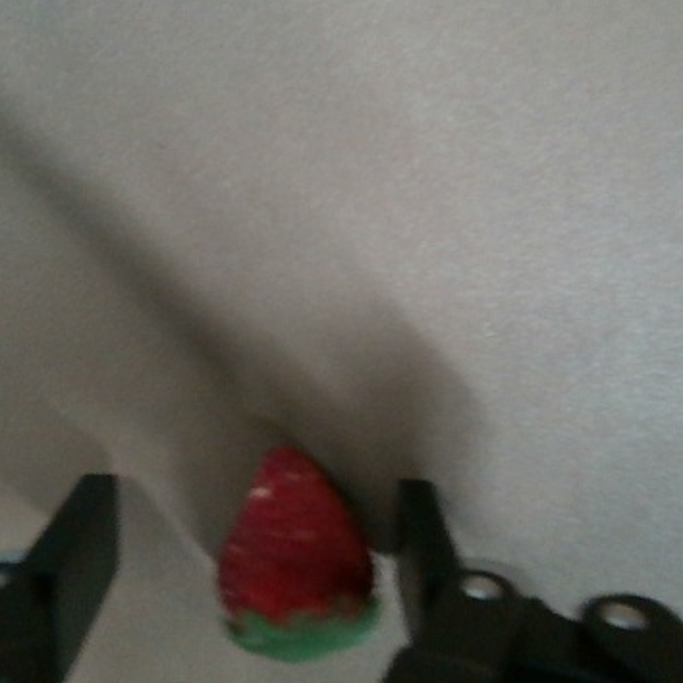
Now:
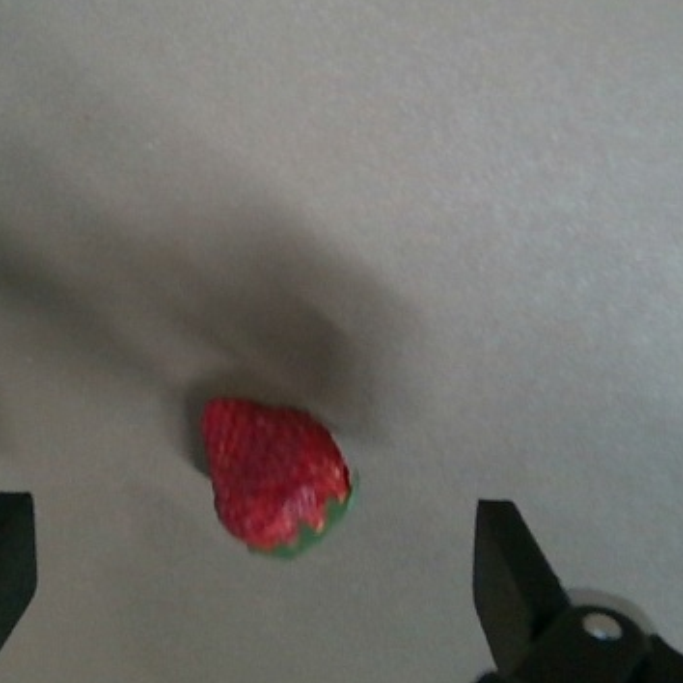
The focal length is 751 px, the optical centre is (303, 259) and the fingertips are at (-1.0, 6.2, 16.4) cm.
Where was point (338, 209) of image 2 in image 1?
[433, 275]
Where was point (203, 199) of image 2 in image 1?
[279, 249]
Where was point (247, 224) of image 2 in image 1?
[326, 284]
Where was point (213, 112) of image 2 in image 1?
[302, 152]
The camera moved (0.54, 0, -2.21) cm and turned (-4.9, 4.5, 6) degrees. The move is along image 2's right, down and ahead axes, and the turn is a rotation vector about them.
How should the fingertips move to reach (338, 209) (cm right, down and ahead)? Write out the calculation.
Same point in image 1: (433, 275)
Lens distortion: small
Corrected for the turn = (433, 275) rotated by (4.9, -4.5, -6) degrees = (371, 200)
Shift in x = 371 - 338 = 33 px
Pixels from centre = 371 - 303 = 68 px
Depth = (focal length * move right - pixels from centre * move ahead) / shift = (751 * 0.54 - 68 * (-2.21)) / 33 = (405.54 - (-150.28)) / 33 = 555.82 / 33 = 16.8 cm
Right of the camera = (x - centre x) * depth / focal length = (338 - 303) * 16.8 / 751 = 0.8 cm
Down from the camera = (y - centre y) * depth / focal length = (209 - 259) * 16.8 / 751 = -1.1 cm
From the fingertips = (right, down, depth) - fingertips = (0.8, -1.1, 16.8) - (-1.0, 6.2, 16.4) = (1.8, -7.3, 0.4) cm
Between the fingers? no
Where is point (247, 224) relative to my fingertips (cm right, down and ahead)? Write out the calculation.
Same point in image 1: (326, 284)
Lens distortion: small
Corrected for the turn = (326, 284) rotated by (4.9, -4.5, -6) degrees = (266, 220)
Shift in x = 266 - 247 = 19 px
Pixels from centre = 266 - 303 = -37 px
Depth = (focal length * move right - pixels from centre * move ahead) / shift = (751 * 0.54 - (-37) * (-2.21)) / 19 = (405.54 - 81.77) / 19 = 323.77 / 19 = 17.0 cm
Right of the camera = (x - centre x) * depth / focal length = (247 - 303) * 17.0 / 751 = -1.3 cm
Down from the camera = (y - centre y) * depth / focal length = (224 - 259) * 17.0 / 751 = -0.8 cm
From the fingertips = (right, down, depth) - fingertips = (-1.3, -0.8, 17.0) - (-1.0, 6.2, 16.4) = (-0.3, -7.0, 0.6) cm
Between the fingers? no
